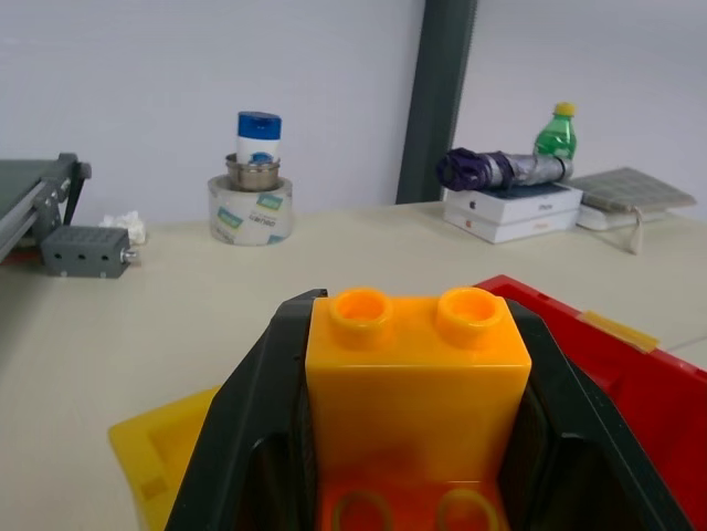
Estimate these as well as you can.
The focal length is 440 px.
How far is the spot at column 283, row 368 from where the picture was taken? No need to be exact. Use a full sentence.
The depth of the spot at column 283, row 368 is 7 cm.
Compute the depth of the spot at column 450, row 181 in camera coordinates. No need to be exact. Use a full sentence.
The distance from the camera to the spot at column 450, row 181 is 55 cm.
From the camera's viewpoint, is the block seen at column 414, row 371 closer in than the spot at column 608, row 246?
yes
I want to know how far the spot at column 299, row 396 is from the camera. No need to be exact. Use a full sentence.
From the lens, the spot at column 299, row 396 is about 6 cm away.
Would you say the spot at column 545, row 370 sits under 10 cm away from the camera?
yes
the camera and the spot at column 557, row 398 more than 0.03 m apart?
yes
